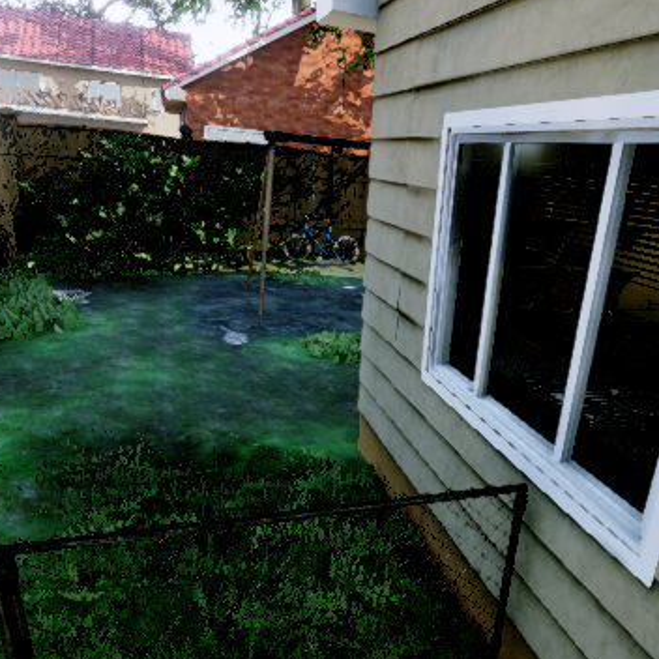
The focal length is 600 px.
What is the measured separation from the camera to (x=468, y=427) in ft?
9.54

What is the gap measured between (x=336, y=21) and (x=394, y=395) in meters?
2.58

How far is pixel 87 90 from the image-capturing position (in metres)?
46.2

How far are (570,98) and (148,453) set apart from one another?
12.5 feet

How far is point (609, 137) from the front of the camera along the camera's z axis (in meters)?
1.97

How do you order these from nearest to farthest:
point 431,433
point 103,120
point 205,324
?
point 431,433 → point 205,324 → point 103,120

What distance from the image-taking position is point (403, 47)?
3.79 metres

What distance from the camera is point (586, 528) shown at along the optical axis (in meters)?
1.94

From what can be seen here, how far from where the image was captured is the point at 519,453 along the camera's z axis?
94.8 inches

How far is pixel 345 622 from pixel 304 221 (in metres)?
11.9

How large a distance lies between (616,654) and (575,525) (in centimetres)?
46

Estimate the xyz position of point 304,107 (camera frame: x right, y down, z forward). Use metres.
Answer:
(-0.61, -7.13, 21.88)

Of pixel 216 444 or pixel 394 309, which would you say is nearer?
pixel 394 309

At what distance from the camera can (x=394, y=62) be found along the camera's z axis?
3.93 meters

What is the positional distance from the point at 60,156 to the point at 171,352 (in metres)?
7.46

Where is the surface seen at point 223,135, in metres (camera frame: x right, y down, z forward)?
(-3.20, -6.03, 21.59)

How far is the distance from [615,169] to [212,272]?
10.5 meters

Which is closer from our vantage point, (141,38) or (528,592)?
(528,592)

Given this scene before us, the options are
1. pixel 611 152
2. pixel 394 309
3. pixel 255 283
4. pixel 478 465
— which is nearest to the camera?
pixel 611 152

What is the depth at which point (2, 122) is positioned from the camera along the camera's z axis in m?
12.0

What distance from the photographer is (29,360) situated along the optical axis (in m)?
6.64

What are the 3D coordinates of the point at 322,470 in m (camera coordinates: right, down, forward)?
(-0.03, 1.05, 4.31)

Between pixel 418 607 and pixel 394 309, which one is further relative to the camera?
pixel 394 309
